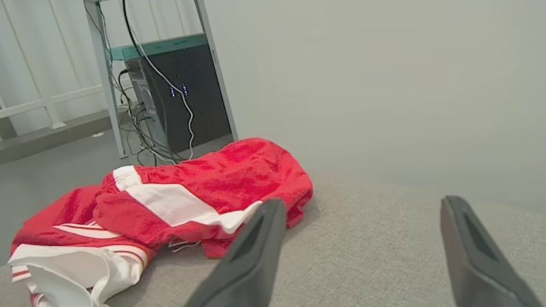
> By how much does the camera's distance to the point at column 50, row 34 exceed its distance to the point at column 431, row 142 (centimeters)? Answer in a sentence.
In this image, the point at column 50, row 34 is behind the point at column 431, row 142 by roughly 146.0 cm.
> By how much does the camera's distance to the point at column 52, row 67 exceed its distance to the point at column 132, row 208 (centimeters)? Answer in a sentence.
In this image, the point at column 52, row 67 is behind the point at column 132, row 208 by roughly 179.1 cm.
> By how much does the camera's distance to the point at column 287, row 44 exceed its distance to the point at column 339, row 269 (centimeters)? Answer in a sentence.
In this image, the point at column 287, row 44 is behind the point at column 339, row 269 by roughly 55.1 cm.
